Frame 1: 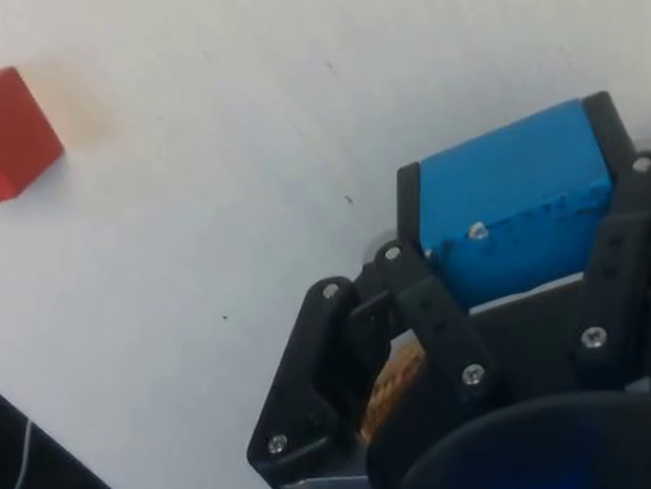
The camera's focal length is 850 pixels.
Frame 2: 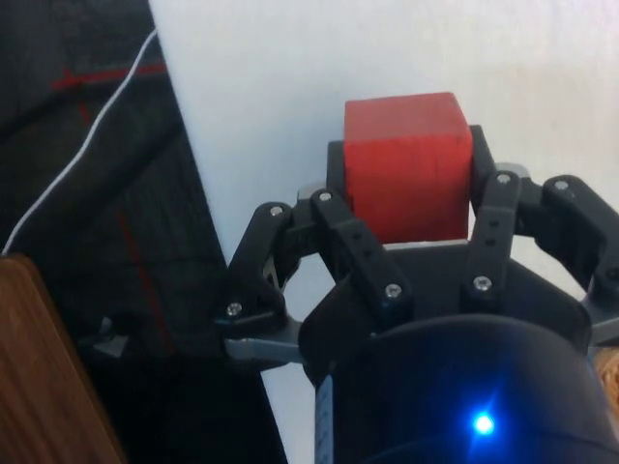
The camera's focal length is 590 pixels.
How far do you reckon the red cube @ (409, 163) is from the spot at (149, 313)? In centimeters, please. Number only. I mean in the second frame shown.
144.5

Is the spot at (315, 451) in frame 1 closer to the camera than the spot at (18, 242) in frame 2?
yes

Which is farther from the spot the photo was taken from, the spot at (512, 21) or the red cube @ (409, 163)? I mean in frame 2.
spot at (512, 21)

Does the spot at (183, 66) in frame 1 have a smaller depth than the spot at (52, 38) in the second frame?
yes

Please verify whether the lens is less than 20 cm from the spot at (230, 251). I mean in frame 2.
no

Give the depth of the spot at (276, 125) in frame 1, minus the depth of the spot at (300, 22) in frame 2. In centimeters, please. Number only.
7.8

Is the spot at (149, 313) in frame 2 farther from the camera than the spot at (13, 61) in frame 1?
yes

